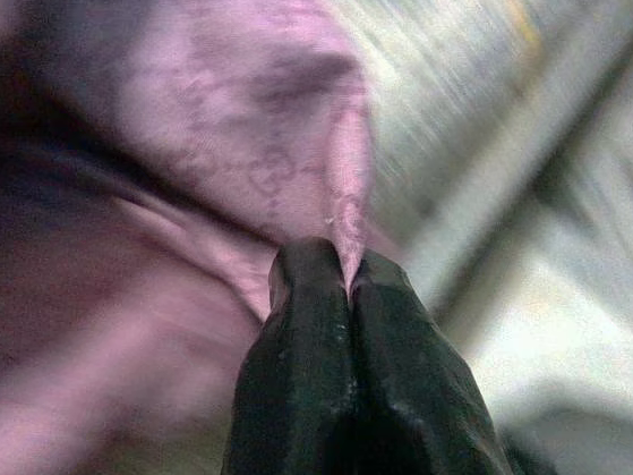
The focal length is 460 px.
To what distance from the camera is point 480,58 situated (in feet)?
0.75

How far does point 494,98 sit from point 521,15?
0.06 meters

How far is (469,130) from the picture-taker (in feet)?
0.74

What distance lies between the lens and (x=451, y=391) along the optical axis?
0.189 feet

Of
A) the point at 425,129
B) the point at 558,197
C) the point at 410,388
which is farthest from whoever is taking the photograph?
the point at 558,197

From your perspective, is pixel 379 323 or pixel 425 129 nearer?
pixel 379 323

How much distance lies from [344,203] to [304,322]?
0.097 ft

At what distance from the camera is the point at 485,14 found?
0.809ft

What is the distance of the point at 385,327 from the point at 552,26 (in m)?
0.31

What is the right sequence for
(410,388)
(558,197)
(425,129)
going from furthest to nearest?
(558,197)
(425,129)
(410,388)

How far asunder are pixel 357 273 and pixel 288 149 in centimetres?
4.3

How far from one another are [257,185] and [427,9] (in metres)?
0.19

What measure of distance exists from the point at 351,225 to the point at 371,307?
0.80 inches

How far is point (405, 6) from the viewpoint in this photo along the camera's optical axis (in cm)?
24.2

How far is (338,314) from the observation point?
6.8 cm

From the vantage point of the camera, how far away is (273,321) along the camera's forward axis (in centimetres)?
6.9

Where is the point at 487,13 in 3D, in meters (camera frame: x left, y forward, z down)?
(-0.093, 0.248, -0.122)

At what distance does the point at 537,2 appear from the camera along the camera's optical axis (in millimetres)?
277

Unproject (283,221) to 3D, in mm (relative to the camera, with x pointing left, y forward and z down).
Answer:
(8, 104, -4)

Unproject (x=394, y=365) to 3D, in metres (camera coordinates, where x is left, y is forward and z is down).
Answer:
(-0.010, 0.060, 0.017)

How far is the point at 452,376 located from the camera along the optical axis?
6.0cm
